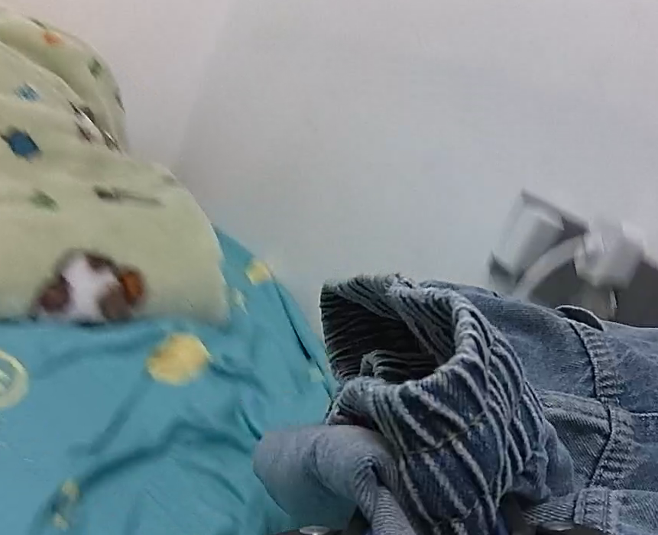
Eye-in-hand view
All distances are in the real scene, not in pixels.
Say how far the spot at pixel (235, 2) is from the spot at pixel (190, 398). Around 0.994m.
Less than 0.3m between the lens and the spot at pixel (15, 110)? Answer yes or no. no
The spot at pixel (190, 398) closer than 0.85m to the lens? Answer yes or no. yes
